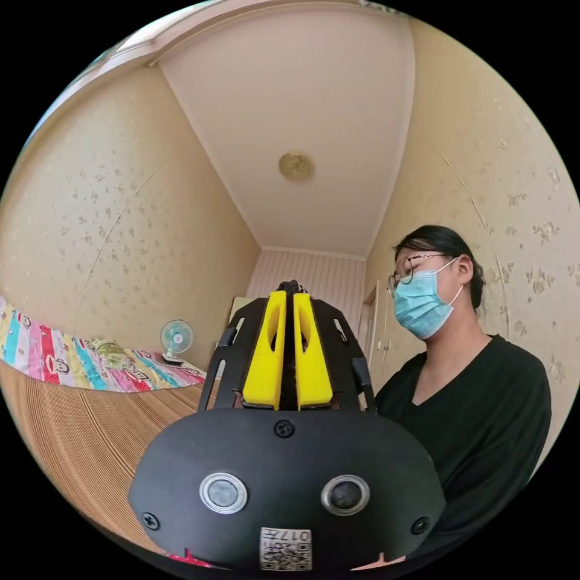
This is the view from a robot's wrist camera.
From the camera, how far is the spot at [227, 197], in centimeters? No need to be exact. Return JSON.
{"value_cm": 219}
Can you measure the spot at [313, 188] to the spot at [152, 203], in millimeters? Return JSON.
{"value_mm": 1854}
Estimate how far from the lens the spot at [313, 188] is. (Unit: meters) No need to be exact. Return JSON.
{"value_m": 1.92}
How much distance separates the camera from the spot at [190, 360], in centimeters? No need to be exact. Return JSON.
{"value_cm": 204}
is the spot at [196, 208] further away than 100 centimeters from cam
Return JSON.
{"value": true}
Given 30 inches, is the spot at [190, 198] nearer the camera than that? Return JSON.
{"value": false}
